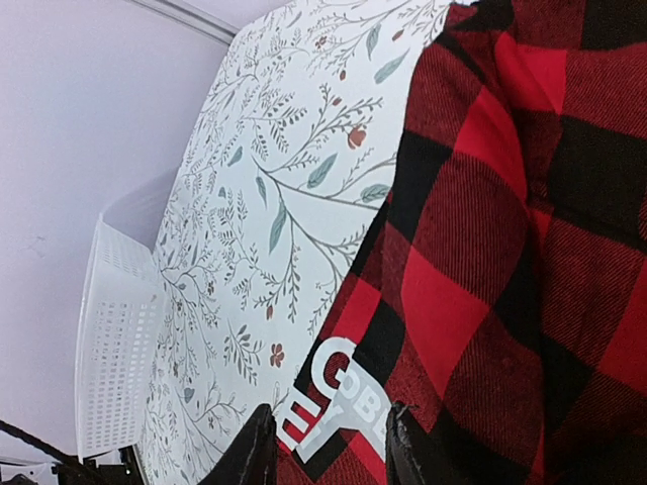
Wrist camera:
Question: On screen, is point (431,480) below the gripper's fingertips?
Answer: Yes.

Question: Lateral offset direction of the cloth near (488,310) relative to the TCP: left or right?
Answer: Right.

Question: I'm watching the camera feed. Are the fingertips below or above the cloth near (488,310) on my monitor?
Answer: Below.

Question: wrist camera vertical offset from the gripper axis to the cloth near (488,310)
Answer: Up 2.7 centimetres.

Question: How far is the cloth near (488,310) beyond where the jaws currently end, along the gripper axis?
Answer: Approximately 1.5 centimetres.

